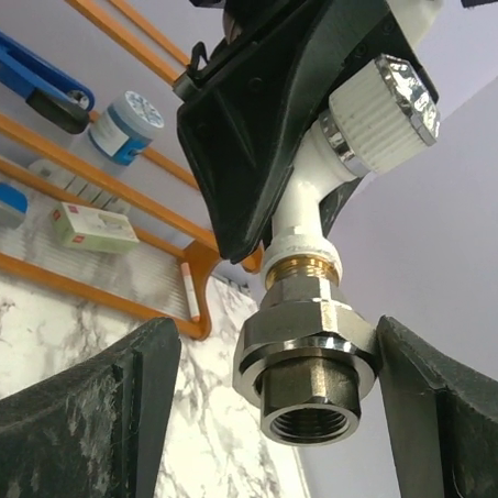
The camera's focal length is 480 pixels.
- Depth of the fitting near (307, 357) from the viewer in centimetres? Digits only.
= 12.2
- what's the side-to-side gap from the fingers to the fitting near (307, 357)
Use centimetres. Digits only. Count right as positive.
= 0.9
